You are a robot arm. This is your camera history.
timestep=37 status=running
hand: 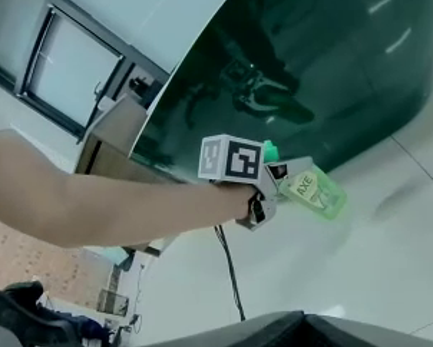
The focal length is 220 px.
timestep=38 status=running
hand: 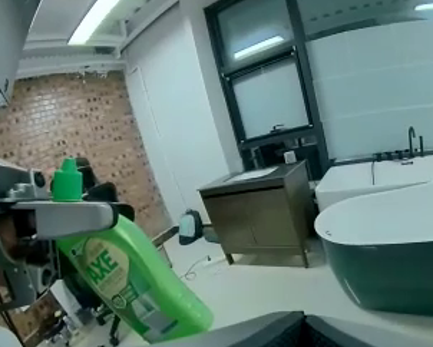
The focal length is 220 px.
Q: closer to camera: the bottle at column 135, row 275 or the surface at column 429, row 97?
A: bottle at column 135, row 275
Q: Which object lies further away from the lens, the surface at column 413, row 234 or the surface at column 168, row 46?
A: surface at column 168, row 46
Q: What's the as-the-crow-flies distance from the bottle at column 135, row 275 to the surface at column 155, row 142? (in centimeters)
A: 288.9
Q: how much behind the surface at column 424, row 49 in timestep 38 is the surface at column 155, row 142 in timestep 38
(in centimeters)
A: 182.7
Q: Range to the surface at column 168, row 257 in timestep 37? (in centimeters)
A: 149.3
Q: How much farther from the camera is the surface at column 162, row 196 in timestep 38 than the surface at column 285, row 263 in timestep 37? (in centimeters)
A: 262.3
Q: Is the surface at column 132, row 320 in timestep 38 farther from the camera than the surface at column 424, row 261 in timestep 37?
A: no
